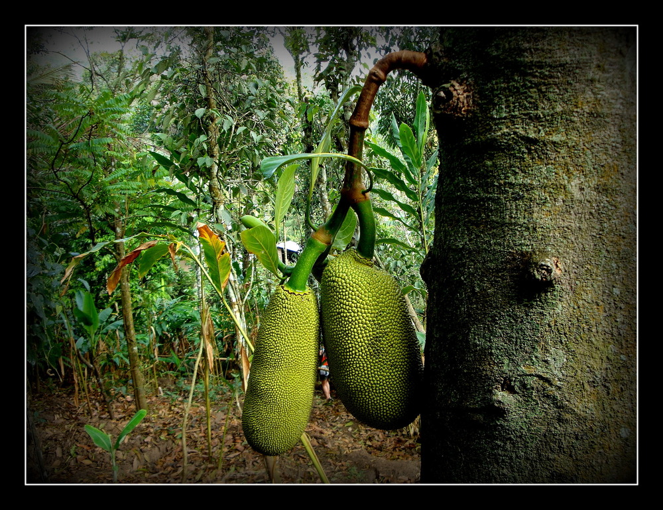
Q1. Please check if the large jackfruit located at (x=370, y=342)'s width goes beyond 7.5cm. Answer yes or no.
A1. Yes

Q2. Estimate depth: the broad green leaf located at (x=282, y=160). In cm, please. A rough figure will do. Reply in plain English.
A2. The broad green leaf located at (x=282, y=160) is at a depth of 81cm.

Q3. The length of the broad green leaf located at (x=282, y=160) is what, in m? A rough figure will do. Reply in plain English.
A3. Tip to tip, the broad green leaf located at (x=282, y=160) measures about 0.17m.

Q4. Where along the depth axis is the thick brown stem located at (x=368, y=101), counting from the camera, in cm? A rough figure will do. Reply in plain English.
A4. From the lens, the thick brown stem located at (x=368, y=101) is about 81cm away.

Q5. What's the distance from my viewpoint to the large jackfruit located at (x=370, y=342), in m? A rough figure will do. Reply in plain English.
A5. The estimated depth of the large jackfruit located at (x=370, y=342) from the camera is 0.83m.

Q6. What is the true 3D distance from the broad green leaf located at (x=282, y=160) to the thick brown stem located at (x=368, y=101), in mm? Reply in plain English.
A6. distance from the broad green leaf located at (x=282, y=160) to the thick brown stem located at (x=368, y=101) is roughly 184mm

